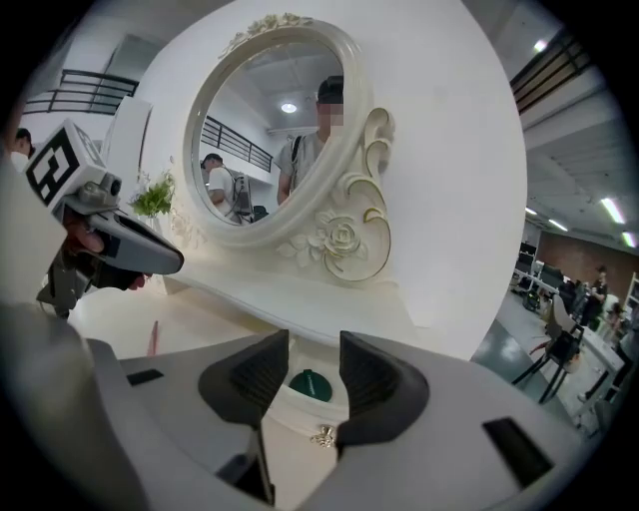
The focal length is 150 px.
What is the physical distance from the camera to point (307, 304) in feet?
0.75

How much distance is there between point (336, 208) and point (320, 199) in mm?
31

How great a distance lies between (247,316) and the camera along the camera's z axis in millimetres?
304

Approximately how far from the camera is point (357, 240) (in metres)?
0.24

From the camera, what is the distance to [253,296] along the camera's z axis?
0.23m

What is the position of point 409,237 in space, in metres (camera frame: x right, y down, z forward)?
(0.157, -0.036, 0.227)

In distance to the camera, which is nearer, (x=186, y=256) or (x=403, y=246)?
(x=403, y=246)

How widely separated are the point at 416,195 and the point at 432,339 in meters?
0.30

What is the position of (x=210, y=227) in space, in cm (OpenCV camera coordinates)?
(-26.4, -7.9, 32.8)

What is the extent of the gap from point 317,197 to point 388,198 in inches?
4.65

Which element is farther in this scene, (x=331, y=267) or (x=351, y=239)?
(x=331, y=267)

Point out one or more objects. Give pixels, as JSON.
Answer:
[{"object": "green case", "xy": [311, 385]}, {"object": "drawer", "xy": [297, 417]}]

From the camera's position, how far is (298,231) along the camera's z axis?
0.28 m

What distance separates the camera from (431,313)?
9.92 inches

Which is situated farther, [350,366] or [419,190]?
[419,190]

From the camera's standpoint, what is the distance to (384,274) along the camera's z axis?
0.821ft

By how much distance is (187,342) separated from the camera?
202 millimetres

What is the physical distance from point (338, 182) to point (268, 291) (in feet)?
0.73
